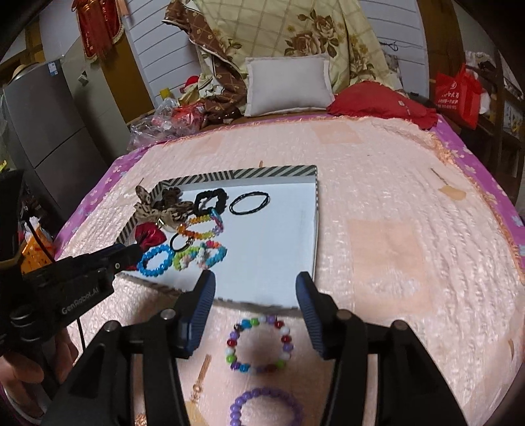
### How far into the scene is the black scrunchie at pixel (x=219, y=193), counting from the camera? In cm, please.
34.5 centimetres

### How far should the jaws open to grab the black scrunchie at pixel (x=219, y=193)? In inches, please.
2.3 inches

